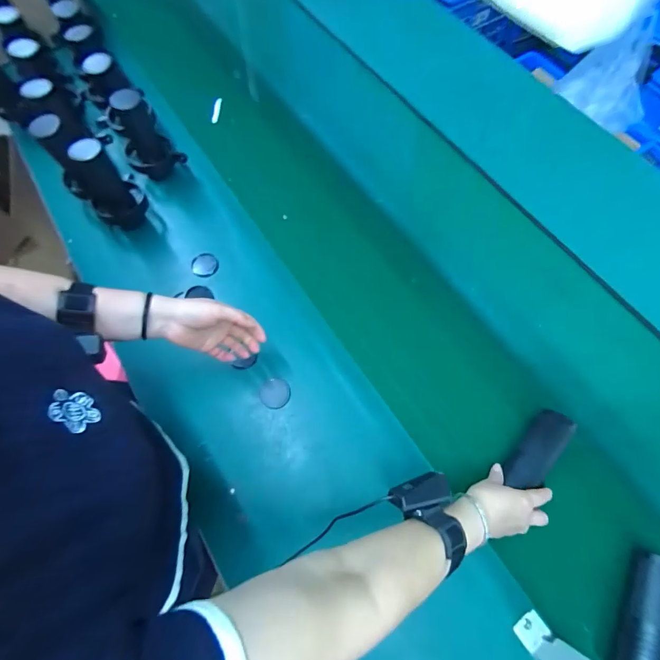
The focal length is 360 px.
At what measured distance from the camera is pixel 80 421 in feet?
0.89

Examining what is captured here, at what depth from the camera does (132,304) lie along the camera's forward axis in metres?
0.44

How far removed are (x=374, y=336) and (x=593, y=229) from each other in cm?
99.6

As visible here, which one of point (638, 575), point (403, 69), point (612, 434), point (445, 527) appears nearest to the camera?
point (445, 527)

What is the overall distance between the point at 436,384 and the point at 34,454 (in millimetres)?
567

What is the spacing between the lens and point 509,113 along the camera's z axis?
3.809ft

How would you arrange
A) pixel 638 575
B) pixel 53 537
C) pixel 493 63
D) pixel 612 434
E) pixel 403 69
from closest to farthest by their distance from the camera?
pixel 53 537
pixel 638 575
pixel 612 434
pixel 493 63
pixel 403 69

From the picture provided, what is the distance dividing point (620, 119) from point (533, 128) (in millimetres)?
403

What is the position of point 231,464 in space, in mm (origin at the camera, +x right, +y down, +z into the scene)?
(-159, 216, 573)

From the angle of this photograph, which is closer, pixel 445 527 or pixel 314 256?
pixel 445 527

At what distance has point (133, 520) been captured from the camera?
0.25 m

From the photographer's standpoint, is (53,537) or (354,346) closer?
(53,537)

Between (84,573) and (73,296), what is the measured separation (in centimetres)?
31.1

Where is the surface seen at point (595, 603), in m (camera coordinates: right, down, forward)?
(0.365, 0.377, 0.492)

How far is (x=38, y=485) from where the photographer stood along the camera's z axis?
0.21m

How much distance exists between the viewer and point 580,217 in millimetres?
1203

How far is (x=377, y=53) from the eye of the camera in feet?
4.24

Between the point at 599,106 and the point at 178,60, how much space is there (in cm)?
137.5

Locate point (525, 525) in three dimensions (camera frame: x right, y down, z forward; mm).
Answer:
(261, 261, 477)

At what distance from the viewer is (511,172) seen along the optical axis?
51.42 inches

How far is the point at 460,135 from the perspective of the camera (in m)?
1.29

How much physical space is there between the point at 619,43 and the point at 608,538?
1.40 metres

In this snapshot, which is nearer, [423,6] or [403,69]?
[423,6]
